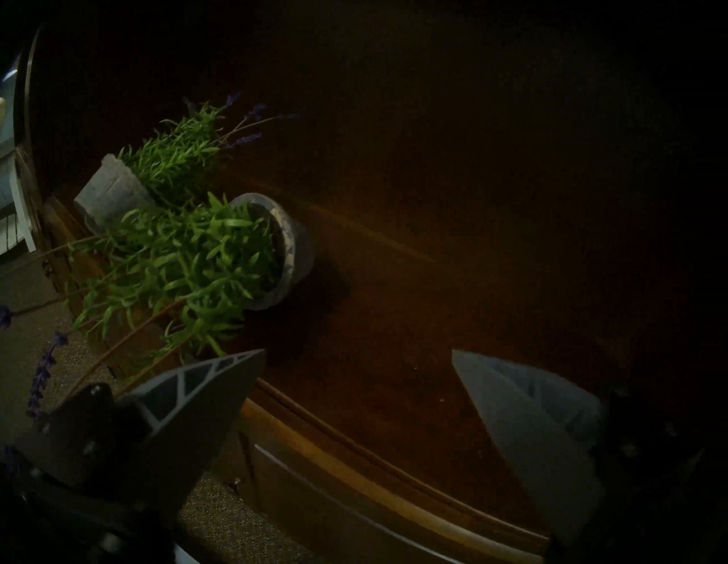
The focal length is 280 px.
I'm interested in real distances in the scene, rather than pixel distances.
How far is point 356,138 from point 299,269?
232 mm

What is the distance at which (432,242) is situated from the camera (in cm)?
39.0

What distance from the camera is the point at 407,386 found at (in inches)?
8.92

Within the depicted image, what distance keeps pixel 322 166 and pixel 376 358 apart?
12.00 inches

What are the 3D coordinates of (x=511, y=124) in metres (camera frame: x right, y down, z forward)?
(0.168, -0.171, 0.277)

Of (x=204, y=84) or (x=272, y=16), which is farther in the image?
(x=204, y=84)

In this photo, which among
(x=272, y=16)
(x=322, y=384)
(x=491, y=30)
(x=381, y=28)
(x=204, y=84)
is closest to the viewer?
(x=322, y=384)

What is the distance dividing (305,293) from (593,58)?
1.259 ft

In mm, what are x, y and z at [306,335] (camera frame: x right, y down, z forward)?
(-47, 50, 246)

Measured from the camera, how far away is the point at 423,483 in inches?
6.68

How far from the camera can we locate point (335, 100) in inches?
13.94

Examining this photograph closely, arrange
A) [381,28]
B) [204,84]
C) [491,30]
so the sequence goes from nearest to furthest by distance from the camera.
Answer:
[491,30], [381,28], [204,84]

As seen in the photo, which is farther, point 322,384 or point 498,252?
point 498,252

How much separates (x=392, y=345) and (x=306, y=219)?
24.2cm

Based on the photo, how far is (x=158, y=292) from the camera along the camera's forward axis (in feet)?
0.51

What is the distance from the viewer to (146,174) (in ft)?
0.84

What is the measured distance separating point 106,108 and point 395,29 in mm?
472

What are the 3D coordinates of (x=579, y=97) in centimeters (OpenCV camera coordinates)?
(22.5, -18.7, 23.0)

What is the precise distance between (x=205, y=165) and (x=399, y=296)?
26.6cm

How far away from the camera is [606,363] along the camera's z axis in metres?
0.30

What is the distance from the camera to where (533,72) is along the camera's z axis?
0.789 ft

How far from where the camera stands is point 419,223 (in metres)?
0.39

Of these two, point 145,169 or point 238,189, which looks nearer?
point 145,169
